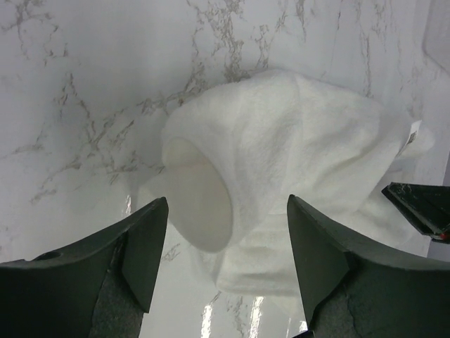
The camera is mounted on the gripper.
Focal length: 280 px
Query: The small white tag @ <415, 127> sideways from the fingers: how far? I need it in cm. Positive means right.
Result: +22.9
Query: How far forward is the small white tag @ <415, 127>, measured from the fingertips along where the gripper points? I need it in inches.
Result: 6.7
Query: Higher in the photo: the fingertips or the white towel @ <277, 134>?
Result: the white towel @ <277, 134>
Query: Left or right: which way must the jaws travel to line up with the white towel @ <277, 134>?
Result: right
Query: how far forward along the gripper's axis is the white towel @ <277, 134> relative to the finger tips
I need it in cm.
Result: 10.2
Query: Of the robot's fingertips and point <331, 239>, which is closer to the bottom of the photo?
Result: point <331, 239>
